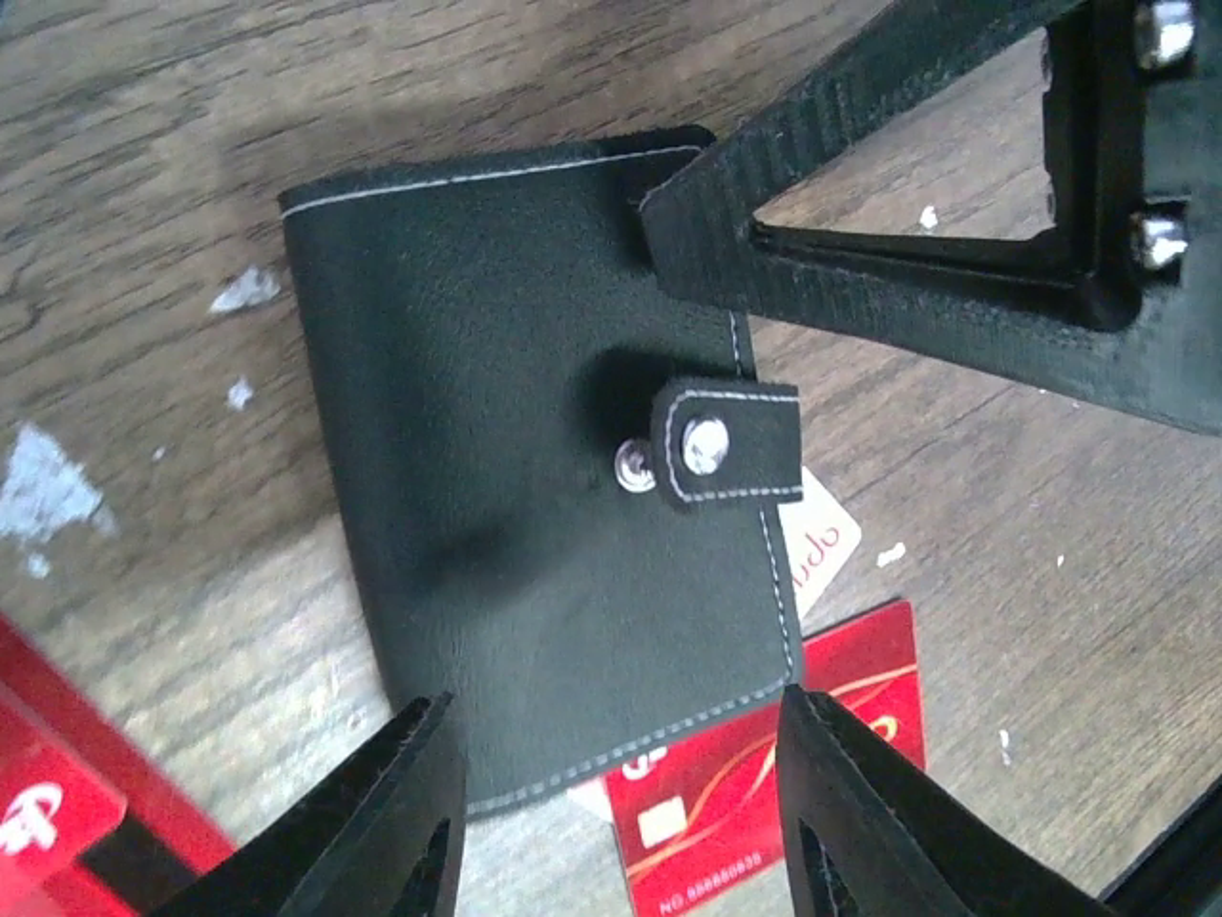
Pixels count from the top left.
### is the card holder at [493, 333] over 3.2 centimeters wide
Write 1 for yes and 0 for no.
1

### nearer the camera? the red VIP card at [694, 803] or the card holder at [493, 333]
The card holder.

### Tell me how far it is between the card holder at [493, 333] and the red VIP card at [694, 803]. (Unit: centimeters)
About 11.7 centimeters.

